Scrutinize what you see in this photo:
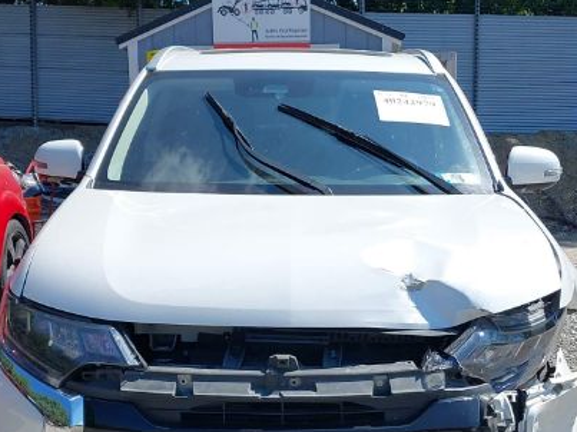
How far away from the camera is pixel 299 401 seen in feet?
9.60

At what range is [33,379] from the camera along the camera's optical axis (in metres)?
3.11

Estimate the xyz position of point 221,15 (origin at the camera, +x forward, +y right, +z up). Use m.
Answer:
(15.25, -0.99, 2.94)

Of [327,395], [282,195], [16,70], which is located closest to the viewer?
[327,395]

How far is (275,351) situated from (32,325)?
78 cm

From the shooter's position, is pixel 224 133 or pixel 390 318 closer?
pixel 390 318

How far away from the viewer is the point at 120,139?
4.60 metres

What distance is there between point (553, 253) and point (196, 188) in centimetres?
148

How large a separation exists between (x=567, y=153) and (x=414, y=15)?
4.31 meters

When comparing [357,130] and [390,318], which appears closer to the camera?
[390,318]

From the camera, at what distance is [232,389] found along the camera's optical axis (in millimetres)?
2926

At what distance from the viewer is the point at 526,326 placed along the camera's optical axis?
3164mm

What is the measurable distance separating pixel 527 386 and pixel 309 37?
43.1ft

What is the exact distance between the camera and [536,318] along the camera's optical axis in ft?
10.5

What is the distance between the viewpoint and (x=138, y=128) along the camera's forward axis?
15.4ft

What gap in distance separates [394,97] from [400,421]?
7.20 ft

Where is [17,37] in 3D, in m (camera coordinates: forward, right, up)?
(20.92, -5.48, 3.59)

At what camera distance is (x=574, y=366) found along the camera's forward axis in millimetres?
6542

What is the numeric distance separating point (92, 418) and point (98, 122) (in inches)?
730

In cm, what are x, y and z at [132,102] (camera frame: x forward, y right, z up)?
(479, -73, 53)

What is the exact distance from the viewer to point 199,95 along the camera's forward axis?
4827 millimetres

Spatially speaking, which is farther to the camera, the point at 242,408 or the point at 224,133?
the point at 224,133

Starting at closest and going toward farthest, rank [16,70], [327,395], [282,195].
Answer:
[327,395] < [282,195] < [16,70]
